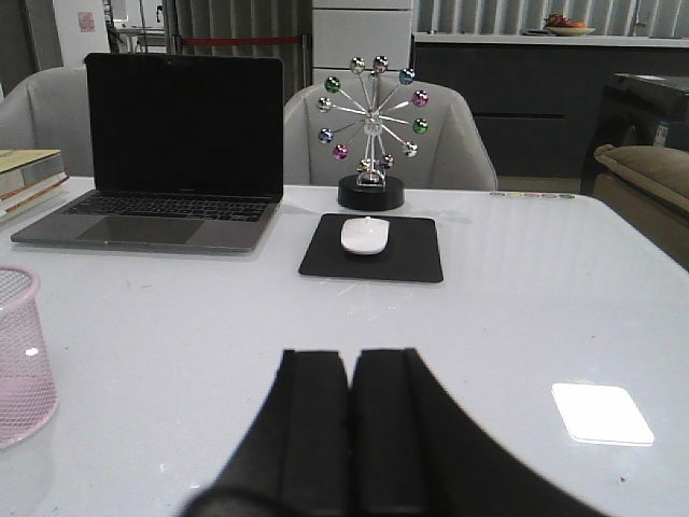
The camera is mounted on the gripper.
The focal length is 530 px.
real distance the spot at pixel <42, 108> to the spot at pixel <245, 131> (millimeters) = 639
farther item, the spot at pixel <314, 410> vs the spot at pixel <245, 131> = spot at pixel <245, 131>
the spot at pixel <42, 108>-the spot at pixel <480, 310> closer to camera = spot at pixel <480, 310>
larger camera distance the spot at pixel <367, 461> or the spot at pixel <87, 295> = spot at pixel <87, 295>
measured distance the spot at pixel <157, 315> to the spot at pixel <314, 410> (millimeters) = 456
